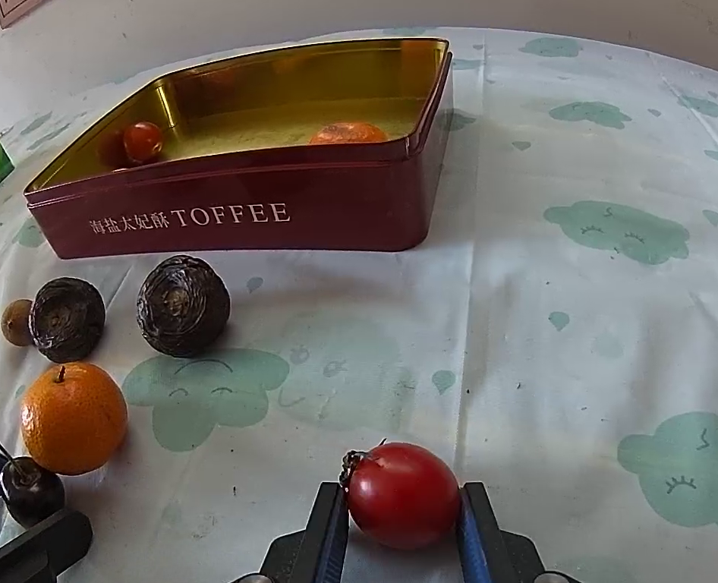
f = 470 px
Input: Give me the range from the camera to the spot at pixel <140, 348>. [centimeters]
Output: Approximately 18.3 centimeters.
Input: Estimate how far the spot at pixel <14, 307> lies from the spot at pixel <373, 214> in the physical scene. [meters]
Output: Approximately 0.184 meters.
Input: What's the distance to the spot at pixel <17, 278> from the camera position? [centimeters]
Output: Approximately 25.3 centimeters.
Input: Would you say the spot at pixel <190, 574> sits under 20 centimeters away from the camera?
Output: Yes.
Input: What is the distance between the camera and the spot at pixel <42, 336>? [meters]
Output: Approximately 0.174 meters.
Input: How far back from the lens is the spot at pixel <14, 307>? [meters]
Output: Approximately 0.192 meters.
